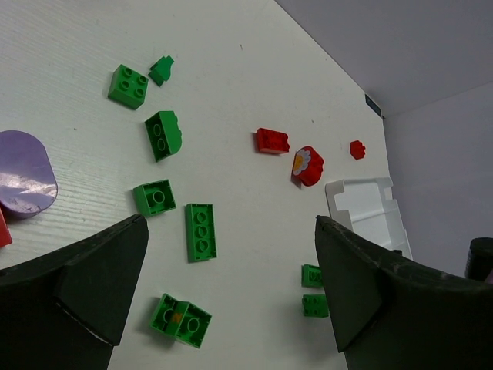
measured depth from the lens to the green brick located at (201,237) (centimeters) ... 34.4
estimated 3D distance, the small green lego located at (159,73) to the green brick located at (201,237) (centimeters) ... 19.1
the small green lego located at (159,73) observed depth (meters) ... 0.342
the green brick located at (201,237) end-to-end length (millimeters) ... 63
